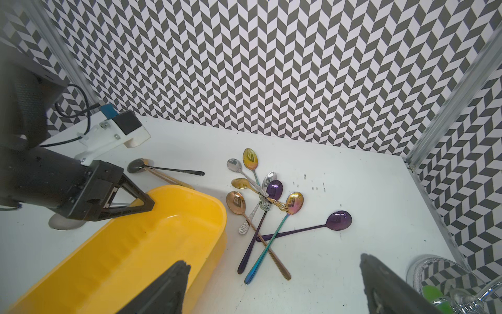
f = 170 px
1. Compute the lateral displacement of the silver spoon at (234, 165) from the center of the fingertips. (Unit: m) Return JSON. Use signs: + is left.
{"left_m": 0.081}
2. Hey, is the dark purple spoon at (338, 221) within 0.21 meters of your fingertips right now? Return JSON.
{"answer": false}
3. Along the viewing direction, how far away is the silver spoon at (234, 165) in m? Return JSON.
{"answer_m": 0.492}
